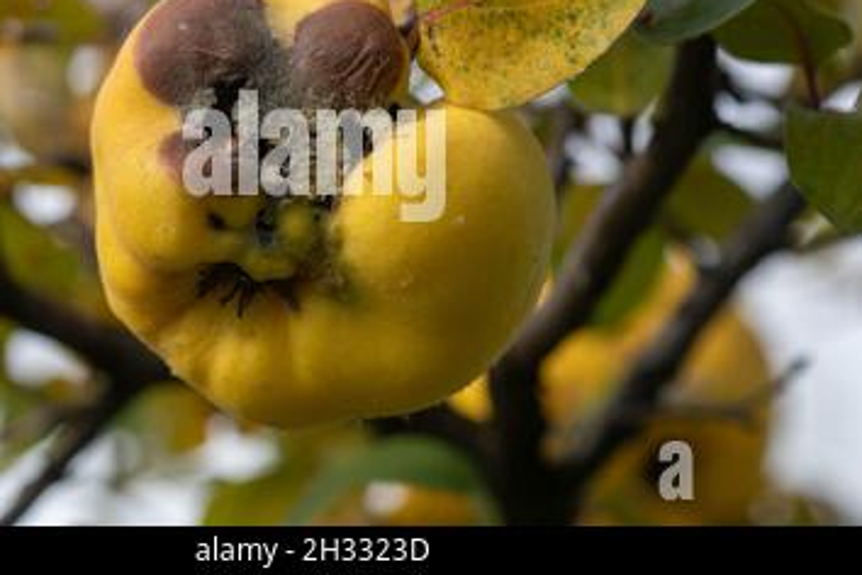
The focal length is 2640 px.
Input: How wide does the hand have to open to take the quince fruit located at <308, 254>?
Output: 8.6 centimetres or so.
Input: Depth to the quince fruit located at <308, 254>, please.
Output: Approximately 46.9 centimetres.
